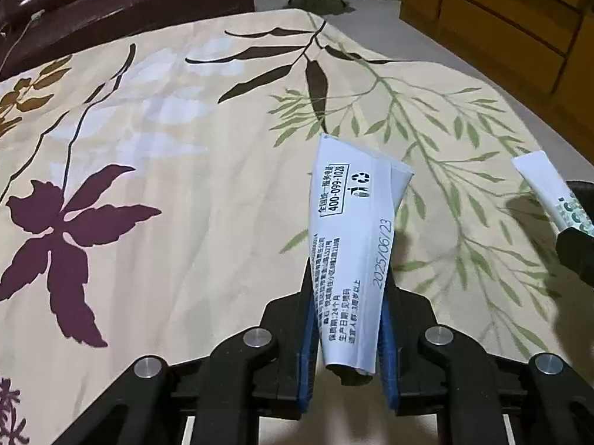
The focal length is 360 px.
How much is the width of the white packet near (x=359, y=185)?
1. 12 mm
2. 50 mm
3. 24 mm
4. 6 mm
3
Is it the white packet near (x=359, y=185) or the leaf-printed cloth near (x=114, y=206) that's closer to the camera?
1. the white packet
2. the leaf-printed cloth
1
